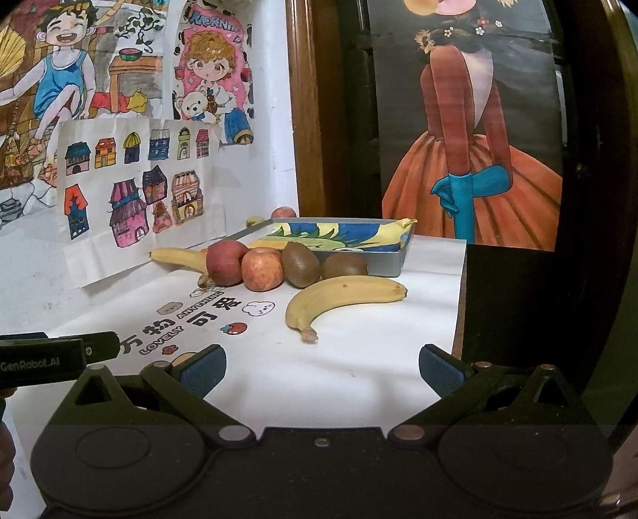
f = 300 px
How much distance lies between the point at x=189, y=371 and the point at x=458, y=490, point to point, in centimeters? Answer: approximately 9.1 cm
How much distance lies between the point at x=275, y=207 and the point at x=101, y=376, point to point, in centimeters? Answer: approximately 79.7 cm
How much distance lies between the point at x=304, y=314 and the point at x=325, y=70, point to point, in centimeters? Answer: approximately 71.8 cm
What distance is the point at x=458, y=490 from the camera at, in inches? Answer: approximately 1.5 in
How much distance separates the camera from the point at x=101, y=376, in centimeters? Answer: approximately 6.7 cm
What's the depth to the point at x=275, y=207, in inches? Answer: approximately 32.6 in
